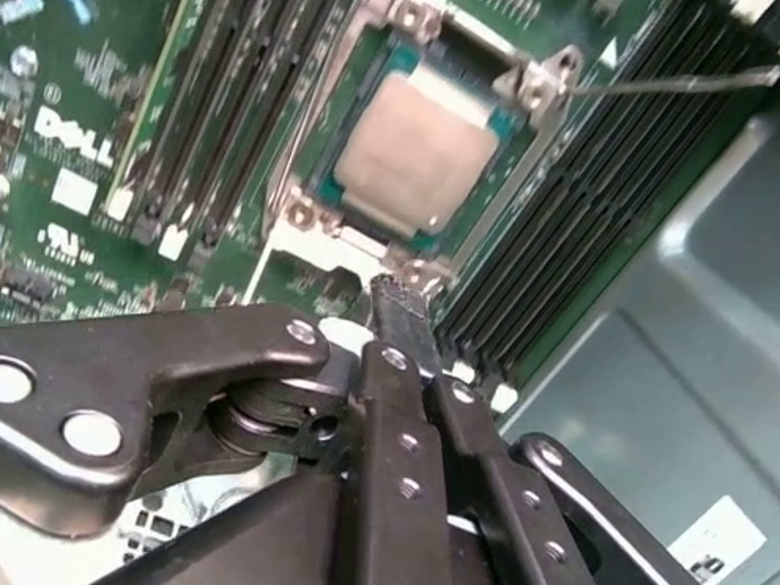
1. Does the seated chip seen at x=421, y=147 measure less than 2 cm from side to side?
No.
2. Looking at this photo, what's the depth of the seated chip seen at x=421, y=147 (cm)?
20.0 cm.
